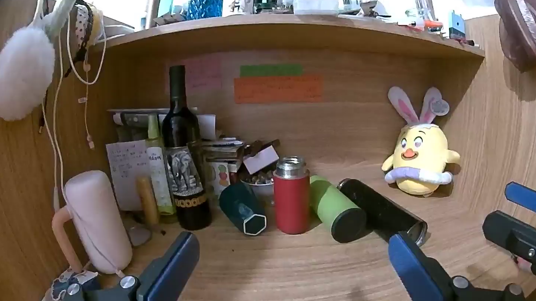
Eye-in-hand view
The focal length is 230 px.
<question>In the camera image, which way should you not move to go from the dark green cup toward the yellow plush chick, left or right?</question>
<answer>left</answer>
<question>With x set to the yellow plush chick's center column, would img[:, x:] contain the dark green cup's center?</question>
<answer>no</answer>
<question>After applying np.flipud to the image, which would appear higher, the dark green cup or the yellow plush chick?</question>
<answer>the dark green cup</answer>
